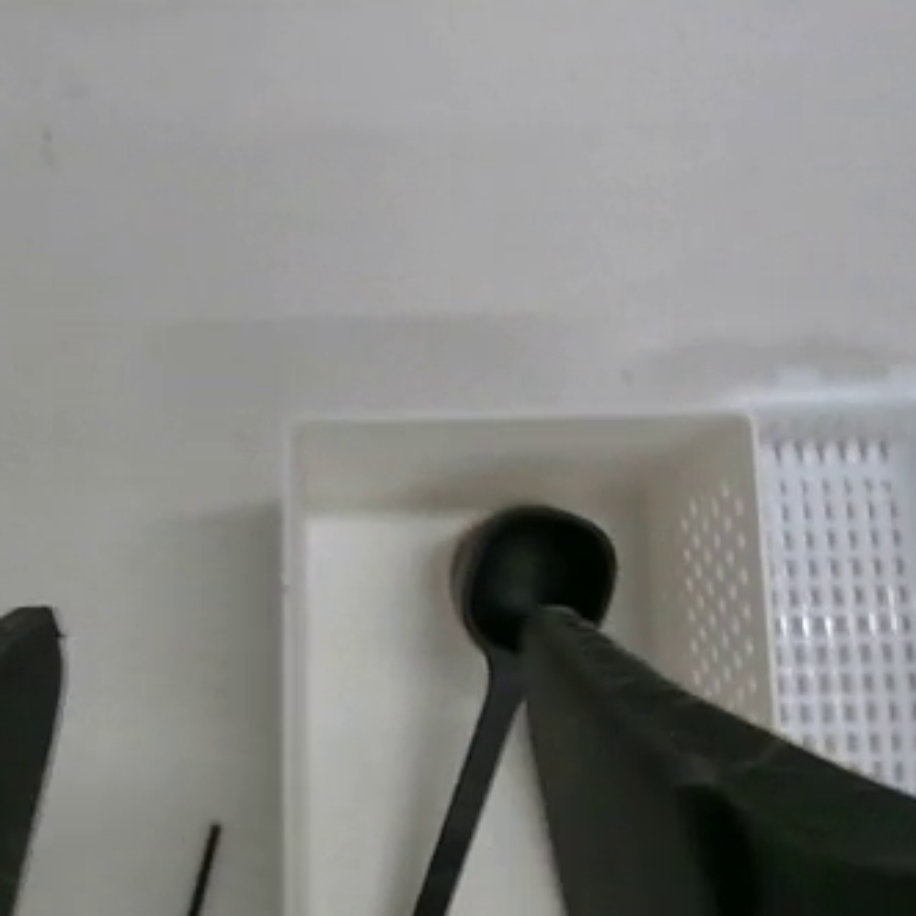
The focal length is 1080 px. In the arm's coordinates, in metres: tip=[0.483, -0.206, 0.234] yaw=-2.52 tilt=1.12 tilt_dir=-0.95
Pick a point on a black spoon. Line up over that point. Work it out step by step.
Black spoon: at (528, 558)
Spot straight below the gripper: (310, 703)
Offset right in the picture ~ 0.064 m
Offset up in the picture ~ 0.040 m
Picture right, in the arm's axes = (cos(yaw), sin(yaw)) = (cos(-2.52), sin(-2.52)) = (-0.813, -0.582)
Picture up, in the arm's axes = (-sin(yaw), cos(yaw)) = (0.582, -0.813)
Move = offset right * picture right + offset up * picture up = 0.064 * (-0.813, -0.582) + 0.040 * (0.582, -0.813) = (-0.029, -0.070) m
Goal = tip + move = (0.483, -0.206) + (-0.029, -0.070) = (0.454, -0.276) m
Length of the move = sqrt((-0.029)**2 + (-0.070)**2) = 0.076 m
Lined up before moving (within 0.02 m)? 0.076 >= 0.02, so no
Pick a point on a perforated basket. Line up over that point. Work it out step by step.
Perforated basket: at (834, 553)
Spot straight below the gripper: (310, 703)
Offset right in the picture ~ 0.176 m
Offset up in the picture ~ 0.050 m
Picture right, in the arm's axes = (cos(yaw), sin(yaw)) = (cos(-2.52), sin(-2.52)) = (-0.813, -0.582)
Picture up, in the arm's axes = (-sin(yaw), cos(yaw)) = (0.582, -0.813)
Move = offset right * picture right + offset up * picture up = 0.176 * (-0.813, -0.582) + 0.050 * (0.582, -0.813) = (-0.114, -0.143) m
Goal = tip + move = (0.483, -0.206) + (-0.114, -0.143) = (0.369, -0.349) m
Length of the move = sqrt((-0.114)**2 + (-0.143)**2) = 0.183 m
Lined up before moving (within 0.02 m)? 0.183 >= 0.02, so no
